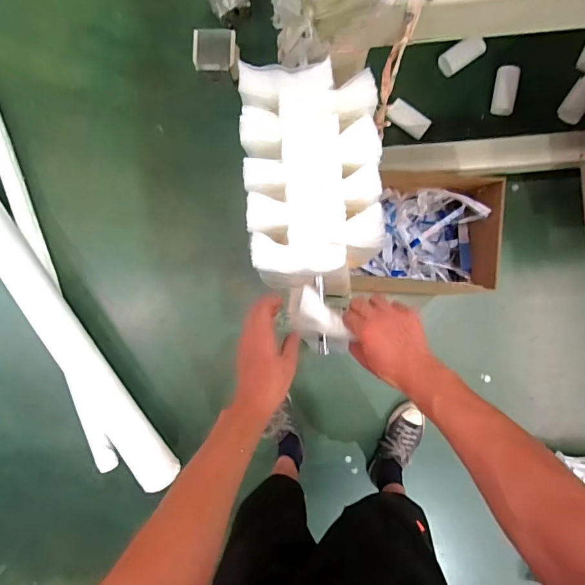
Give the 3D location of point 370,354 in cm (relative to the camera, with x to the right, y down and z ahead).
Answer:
(9.6, 7.6, 51.8)

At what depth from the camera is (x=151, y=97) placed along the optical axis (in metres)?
1.351

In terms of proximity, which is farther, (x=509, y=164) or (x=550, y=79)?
(x=550, y=79)

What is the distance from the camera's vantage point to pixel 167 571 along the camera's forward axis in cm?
33.8

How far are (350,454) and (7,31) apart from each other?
67.84 inches

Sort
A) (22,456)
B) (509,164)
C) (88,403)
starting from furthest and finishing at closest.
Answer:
1. (22,456)
2. (88,403)
3. (509,164)

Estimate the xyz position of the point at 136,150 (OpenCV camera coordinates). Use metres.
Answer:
(-0.502, -0.456, 1.362)

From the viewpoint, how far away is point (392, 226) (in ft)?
3.639

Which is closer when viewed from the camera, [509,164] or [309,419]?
[509,164]

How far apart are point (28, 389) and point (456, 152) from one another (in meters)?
1.545

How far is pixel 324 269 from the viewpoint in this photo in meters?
0.554

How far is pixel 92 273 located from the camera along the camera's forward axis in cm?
133.3

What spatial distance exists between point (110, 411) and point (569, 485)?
4.007ft

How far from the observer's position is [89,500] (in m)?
1.420

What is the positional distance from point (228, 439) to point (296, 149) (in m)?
0.359

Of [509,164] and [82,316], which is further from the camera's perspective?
[82,316]

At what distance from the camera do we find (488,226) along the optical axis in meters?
1.007

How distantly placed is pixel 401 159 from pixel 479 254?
35.6 cm

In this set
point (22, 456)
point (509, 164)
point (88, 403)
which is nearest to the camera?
point (509, 164)

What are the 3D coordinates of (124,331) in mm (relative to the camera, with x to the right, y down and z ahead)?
(-529, 123, 1335)

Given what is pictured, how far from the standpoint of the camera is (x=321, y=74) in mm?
529

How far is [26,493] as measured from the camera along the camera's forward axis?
140.0 centimetres

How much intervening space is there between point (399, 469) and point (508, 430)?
0.947m
